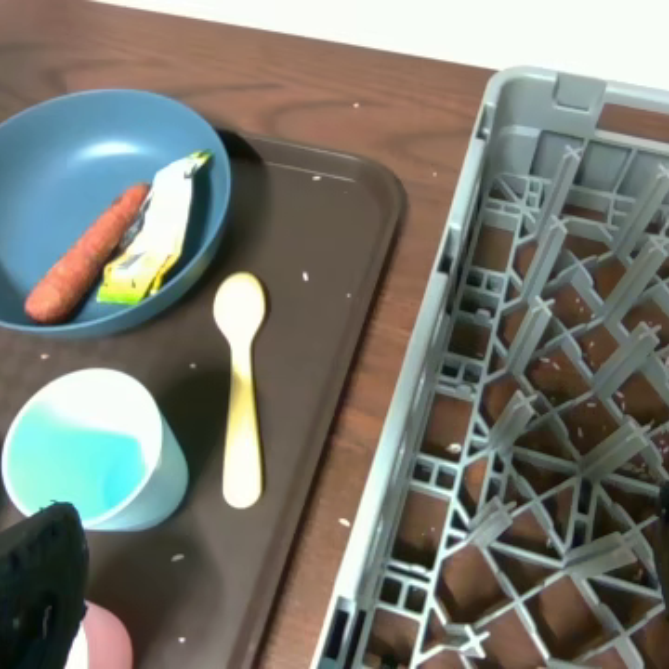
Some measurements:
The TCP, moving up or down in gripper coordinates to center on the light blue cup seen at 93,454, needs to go 4.9 in down.
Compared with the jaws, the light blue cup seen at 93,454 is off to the left.
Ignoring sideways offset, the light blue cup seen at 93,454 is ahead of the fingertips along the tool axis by 7.7 in.
